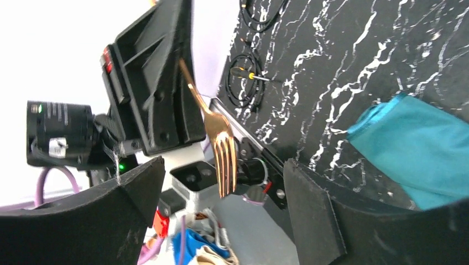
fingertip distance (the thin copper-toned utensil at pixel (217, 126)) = 0.033 m
